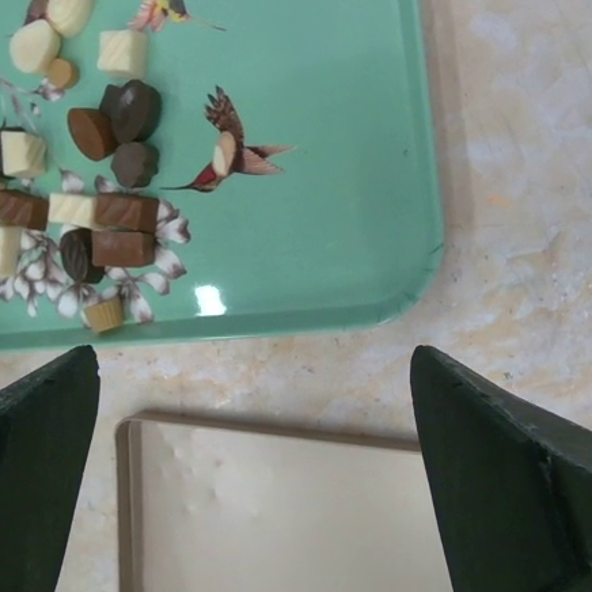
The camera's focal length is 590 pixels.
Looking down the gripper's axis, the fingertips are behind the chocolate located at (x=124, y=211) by 7 in.
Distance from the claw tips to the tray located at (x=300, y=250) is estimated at 7 in.
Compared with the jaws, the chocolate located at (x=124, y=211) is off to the left.
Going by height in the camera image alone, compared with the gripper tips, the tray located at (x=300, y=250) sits higher.
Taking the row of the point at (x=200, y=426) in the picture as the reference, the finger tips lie above it.
